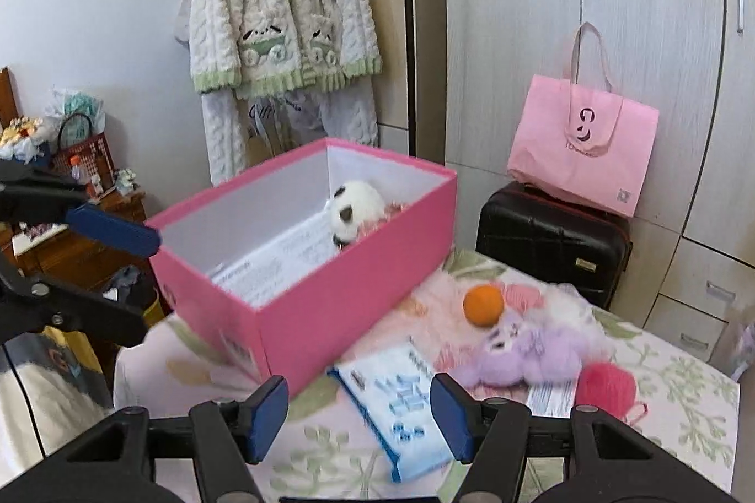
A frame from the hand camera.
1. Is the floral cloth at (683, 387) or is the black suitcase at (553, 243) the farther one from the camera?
the black suitcase
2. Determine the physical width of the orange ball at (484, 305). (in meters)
0.041m
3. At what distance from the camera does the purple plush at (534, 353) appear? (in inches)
12.0in
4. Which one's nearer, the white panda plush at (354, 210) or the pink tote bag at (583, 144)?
the white panda plush
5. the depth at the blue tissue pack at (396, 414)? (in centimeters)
30.2cm
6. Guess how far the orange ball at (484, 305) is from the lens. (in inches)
15.2in
